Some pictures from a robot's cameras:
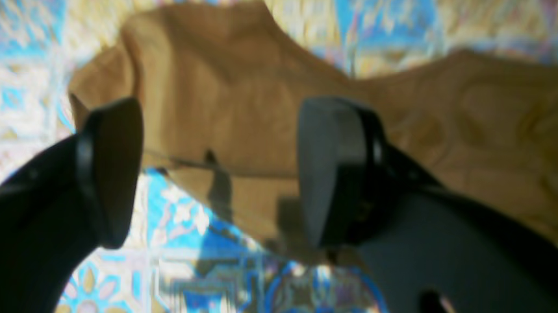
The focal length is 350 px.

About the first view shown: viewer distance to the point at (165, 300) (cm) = 26.2
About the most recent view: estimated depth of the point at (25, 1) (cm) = 33.1
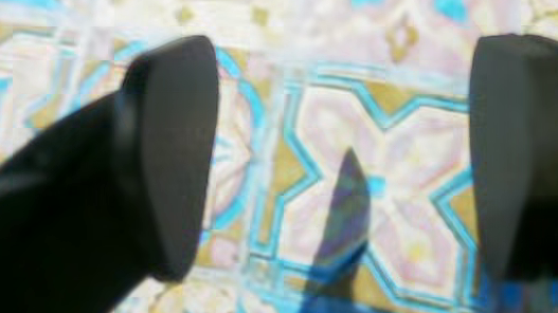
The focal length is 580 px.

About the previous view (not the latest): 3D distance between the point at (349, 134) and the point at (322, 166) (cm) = 1.3
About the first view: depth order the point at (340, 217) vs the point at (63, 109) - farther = point at (63, 109)
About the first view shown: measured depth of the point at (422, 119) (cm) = 30.6
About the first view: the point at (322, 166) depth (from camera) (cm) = 9.1
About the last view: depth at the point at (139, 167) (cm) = 8.3
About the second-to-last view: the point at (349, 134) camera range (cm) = 8.2
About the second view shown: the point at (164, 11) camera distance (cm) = 24.6
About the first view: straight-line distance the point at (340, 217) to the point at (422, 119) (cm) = 24.6
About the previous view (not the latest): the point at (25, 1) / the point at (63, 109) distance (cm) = 14.2
